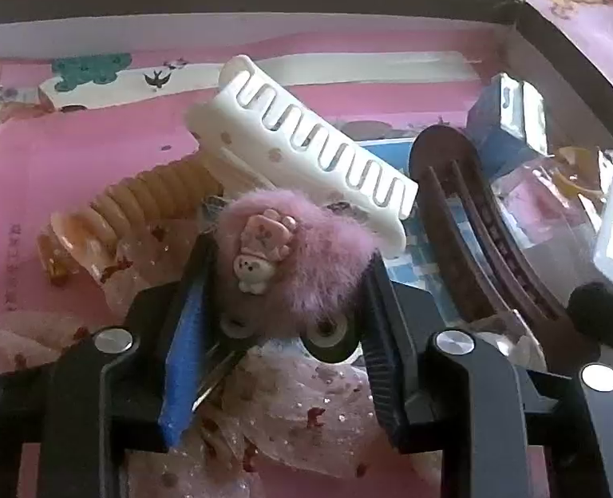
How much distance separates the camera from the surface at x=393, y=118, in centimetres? around 21.1 cm
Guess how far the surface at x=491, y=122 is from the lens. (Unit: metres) around 0.180 m
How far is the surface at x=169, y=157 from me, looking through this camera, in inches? around 6.8 in
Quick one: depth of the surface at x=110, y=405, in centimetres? around 7.0 cm
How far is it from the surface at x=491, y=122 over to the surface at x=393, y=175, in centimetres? around 6.1 cm
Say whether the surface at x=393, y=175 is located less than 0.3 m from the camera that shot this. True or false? true
